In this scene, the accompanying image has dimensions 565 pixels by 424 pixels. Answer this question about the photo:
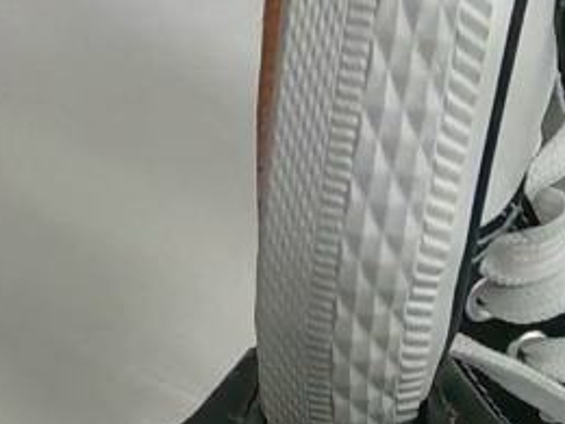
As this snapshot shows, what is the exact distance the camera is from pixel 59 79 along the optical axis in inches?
14.78

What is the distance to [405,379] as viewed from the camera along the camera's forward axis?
0.10m

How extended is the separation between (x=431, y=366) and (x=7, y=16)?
328mm

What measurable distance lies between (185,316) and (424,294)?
258mm

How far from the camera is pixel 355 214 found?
0.09m

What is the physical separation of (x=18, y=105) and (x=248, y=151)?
0.329 ft

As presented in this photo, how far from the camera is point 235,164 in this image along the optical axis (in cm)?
38.8

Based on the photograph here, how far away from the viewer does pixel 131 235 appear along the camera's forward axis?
35.3cm

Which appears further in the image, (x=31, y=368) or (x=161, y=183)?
(x=161, y=183)

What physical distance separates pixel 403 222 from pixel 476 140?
0.038 feet

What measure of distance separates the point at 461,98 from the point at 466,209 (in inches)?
0.50

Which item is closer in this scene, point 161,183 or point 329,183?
point 329,183

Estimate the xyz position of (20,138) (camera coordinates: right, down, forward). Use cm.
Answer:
(-10.6, -2.9, 35.5)

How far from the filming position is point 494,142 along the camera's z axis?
0.09 m

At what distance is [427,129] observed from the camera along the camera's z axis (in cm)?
8.7

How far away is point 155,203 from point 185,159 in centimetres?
2.7

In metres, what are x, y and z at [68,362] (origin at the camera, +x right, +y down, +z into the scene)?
(-0.079, 0.056, 0.319)

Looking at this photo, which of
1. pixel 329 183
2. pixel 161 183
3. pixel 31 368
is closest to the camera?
pixel 329 183

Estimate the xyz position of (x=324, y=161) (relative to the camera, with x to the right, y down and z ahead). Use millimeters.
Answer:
(5, -5, 90)

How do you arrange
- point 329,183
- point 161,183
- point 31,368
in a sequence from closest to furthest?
point 329,183, point 31,368, point 161,183

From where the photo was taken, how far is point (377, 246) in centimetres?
9.2

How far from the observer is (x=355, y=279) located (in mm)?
94
